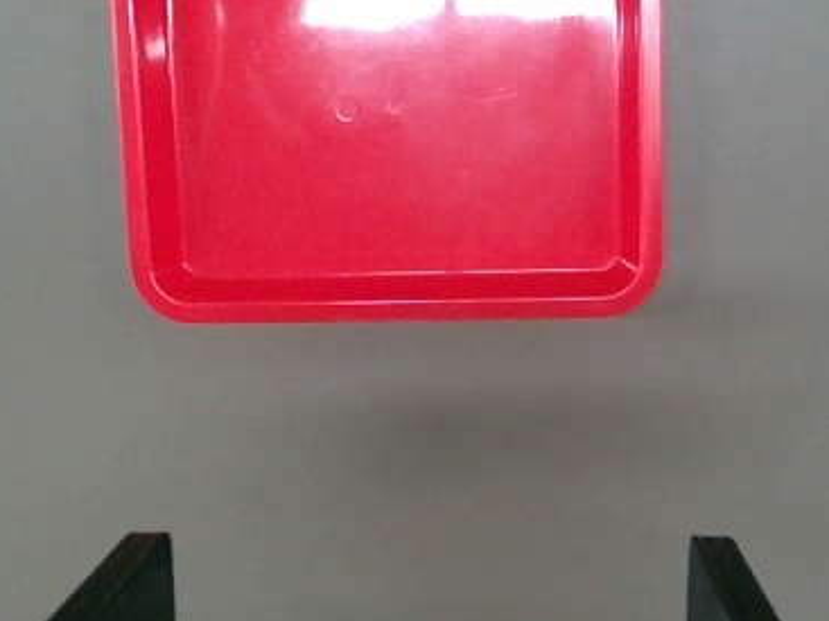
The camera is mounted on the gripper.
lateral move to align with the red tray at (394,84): 5.0 cm left
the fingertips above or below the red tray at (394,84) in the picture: below
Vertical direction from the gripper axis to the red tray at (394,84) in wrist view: up
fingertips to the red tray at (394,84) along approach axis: 40.2 cm
